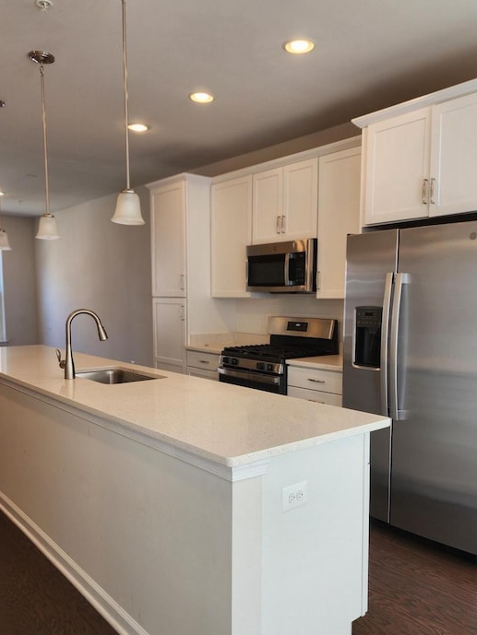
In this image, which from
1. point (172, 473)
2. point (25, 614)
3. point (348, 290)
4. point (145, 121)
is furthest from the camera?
point (145, 121)

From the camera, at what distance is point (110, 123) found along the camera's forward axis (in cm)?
385

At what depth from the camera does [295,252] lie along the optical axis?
3.79m

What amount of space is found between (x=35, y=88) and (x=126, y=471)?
2530 millimetres

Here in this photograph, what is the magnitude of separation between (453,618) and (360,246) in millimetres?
1890

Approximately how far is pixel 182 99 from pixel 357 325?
1832 millimetres

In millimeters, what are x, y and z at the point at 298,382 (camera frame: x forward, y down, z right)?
(3479, 441, 408)

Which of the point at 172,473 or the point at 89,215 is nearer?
the point at 172,473

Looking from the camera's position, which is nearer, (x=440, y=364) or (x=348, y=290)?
(x=440, y=364)

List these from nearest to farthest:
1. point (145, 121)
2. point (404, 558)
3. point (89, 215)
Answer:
point (404, 558), point (145, 121), point (89, 215)

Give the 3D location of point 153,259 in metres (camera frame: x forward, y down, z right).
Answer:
(4.99, -0.55, -0.82)

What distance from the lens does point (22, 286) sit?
8690mm

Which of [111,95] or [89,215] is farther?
[89,215]

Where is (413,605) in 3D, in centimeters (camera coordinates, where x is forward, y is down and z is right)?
(212, 123, 75)

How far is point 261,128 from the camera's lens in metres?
3.94

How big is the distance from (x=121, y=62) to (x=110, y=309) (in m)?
4.14

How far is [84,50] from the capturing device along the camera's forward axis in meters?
2.72

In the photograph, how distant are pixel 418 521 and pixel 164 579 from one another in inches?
61.6

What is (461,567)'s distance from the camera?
2468mm

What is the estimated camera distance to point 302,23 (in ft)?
8.00

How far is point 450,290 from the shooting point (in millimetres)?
2528

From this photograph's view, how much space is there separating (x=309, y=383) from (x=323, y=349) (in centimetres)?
67

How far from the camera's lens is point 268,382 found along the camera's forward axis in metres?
3.62
